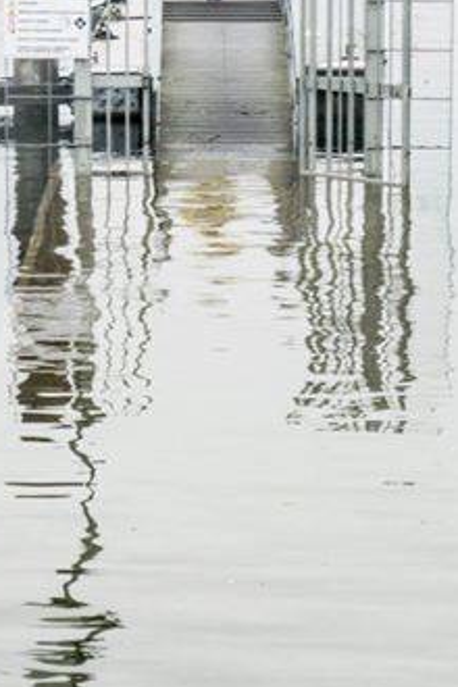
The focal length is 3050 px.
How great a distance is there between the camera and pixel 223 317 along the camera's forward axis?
1619 cm

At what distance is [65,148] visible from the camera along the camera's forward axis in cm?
2547

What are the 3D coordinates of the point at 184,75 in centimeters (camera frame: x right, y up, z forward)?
(-38, 228, 2596)

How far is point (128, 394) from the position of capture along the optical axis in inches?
548

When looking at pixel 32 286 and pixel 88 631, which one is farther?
pixel 32 286

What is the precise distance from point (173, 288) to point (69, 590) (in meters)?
6.99

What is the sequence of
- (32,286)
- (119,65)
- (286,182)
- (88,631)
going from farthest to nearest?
1. (119,65)
2. (286,182)
3. (32,286)
4. (88,631)

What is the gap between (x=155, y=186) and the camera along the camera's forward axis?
21995 millimetres

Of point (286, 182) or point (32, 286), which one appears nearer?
point (32, 286)

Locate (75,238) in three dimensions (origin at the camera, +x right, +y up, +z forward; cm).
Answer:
(-99, 68, 1966)

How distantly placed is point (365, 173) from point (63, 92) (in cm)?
564

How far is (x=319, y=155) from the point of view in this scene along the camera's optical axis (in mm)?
24041

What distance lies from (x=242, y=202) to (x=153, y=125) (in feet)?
10.7

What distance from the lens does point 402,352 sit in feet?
49.2

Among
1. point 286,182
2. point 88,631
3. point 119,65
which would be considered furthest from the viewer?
point 119,65

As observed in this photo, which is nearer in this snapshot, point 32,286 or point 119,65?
point 32,286

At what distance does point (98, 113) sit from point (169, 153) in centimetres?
76

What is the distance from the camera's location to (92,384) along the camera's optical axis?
1419 cm

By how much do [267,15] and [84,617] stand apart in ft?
61.4

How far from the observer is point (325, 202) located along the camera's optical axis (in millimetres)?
21162

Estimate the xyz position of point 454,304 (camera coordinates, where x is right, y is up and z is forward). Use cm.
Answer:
(125, 21, 1686)

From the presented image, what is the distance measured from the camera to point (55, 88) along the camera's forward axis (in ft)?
86.2
